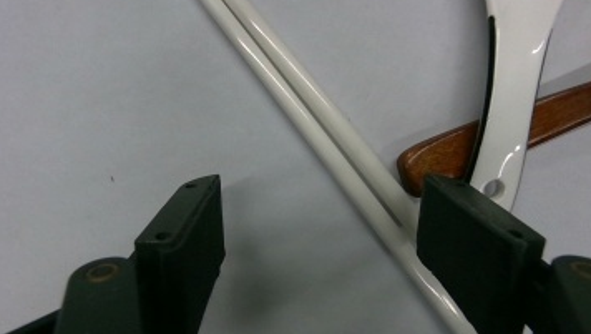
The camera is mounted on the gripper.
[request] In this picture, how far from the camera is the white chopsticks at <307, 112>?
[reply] 4.6 inches
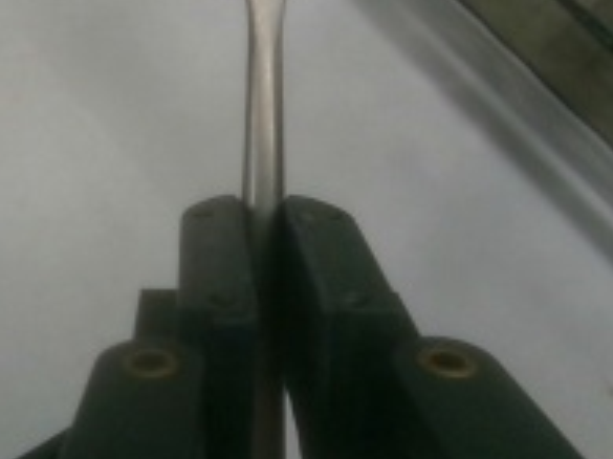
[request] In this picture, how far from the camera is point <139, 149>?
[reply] 7.0 inches
